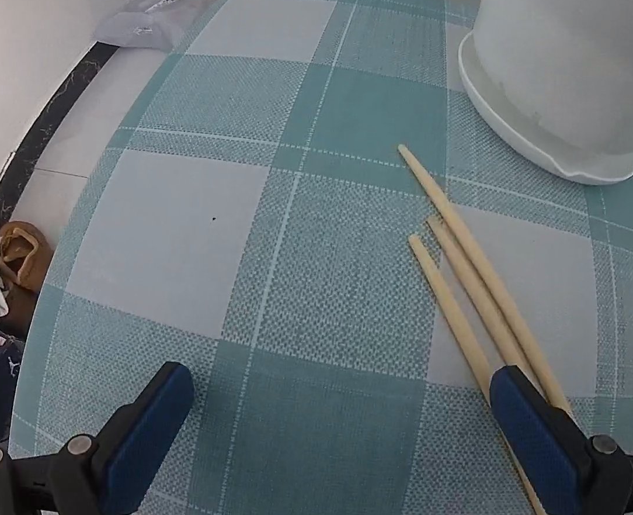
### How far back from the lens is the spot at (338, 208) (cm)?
About 13.8 centimeters.

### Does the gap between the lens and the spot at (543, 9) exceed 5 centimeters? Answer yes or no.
Yes.

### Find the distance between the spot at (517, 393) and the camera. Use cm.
About 8.4 centimeters.

